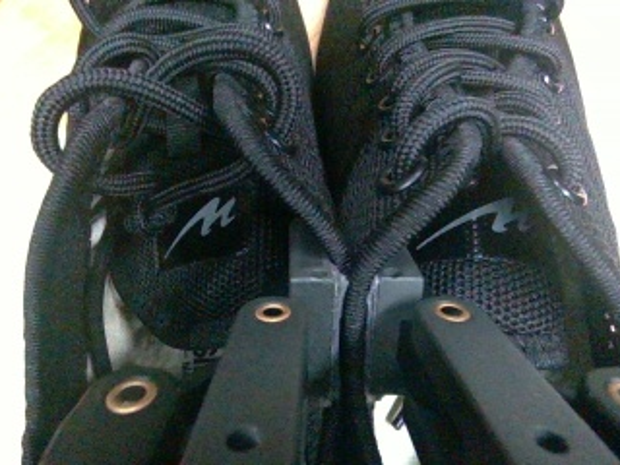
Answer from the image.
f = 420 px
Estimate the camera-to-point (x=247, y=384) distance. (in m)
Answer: 0.057 m from the camera.
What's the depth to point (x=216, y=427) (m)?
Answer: Maybe 0.050 m.
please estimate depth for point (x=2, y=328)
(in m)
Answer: Approximately 0.180 m.
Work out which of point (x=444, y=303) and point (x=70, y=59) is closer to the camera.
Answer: Pretty sure it's point (x=444, y=303).
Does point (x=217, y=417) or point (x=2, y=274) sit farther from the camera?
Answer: Point (x=2, y=274) is farther.
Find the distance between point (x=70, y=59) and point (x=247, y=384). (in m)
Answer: Roughly 0.207 m.
